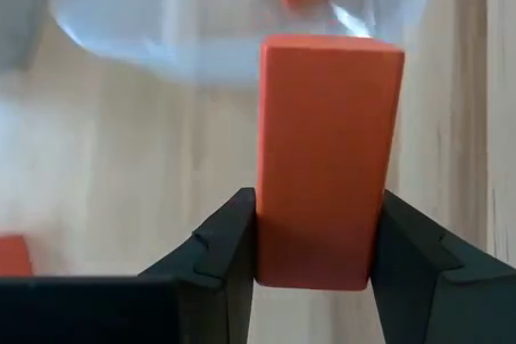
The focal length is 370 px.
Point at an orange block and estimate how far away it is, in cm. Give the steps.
Location: (331, 75)
Edges: (258, 158), (386, 166)
Apparent span = √((386 - 258)² + (166 - 158)²) = 128 px
True span ≈ 2.8 cm
Depth = focal length × true span / apparent span = 370 × 2.8 / 128 = 8.1 cm
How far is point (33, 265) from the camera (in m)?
0.220
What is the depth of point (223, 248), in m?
0.069
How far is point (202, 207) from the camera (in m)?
0.208
